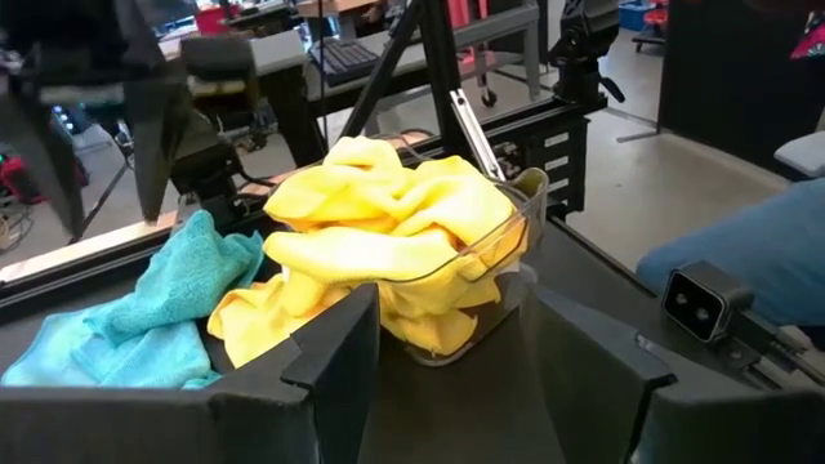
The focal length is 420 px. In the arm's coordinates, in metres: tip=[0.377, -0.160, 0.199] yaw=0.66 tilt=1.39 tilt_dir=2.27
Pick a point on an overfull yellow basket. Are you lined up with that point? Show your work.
Overfull yellow basket: pixel (522, 219)
Spot straight below the gripper: below the image
Gap right in the image ≈ 0.051 m
Gap up in the image ≈ 0.195 m
Image right, in the arm's axes = (cos(yaw), sin(yaw)) = (cos(0.66), sin(0.66)) = (0.790, 0.613)
Image up, in the arm's axes = (-sin(yaw), cos(yaw)) = (-0.613, 0.790)
Move = gap right × image right + gap up × image up = 0.051 × (0.790, 0.613) + 0.195 × (-0.613, 0.790) = (-0.079, 0.185) m
Goal = tip + move = (0.377, -0.160) + (-0.079, 0.185) = (0.298, 0.025) m
Distance to move = √((-0.079)² + 0.185²) = 0.201 m
Lined up (within 0.02 m)? 0.201 ≥ 0.02, so no
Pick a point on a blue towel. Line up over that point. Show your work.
Blue towel: pixel (156, 309)
Spot straight below the gripper: below the image
Gap right in the image ≈ -0.308 m
Gap up in the image ≈ 0.236 m
Image right, in the arm's axes = (cos(yaw), sin(yaw)) = (cos(0.66), sin(0.66)) = (0.790, 0.613)
Image up, in the arm's axes = (-sin(yaw), cos(yaw)) = (-0.613, 0.790)
Move = gap right × image right + gap up × image up = -0.308 × (0.790, 0.613) + 0.236 × (-0.613, 0.790) = (-0.388, -0.002) m
Goal = tip + move = (0.377, -0.160) + (-0.388, -0.002) = (-0.011, -0.162) m
Distance to move = √((-0.388)² + (-0.002)²) = 0.388 m
Already lined up (within 0.02 m)? 0.388 ≥ 0.02, so no
